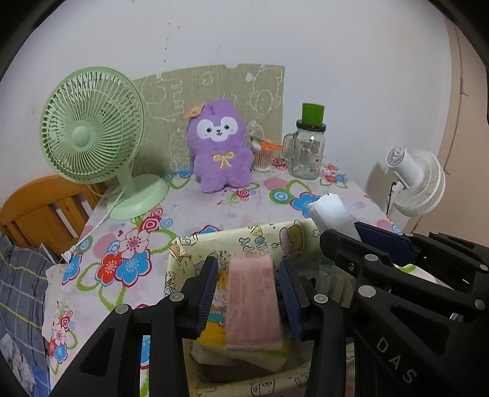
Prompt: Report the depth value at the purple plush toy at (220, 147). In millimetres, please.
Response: ~378 millimetres

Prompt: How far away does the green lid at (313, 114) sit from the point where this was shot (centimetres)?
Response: ~35.7 centimetres

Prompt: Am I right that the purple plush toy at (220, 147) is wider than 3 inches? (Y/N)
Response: Y

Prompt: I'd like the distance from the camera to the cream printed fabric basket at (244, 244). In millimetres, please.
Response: ~198 millimetres

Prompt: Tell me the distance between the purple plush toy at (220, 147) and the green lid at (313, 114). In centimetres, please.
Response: ~21.8 centimetres

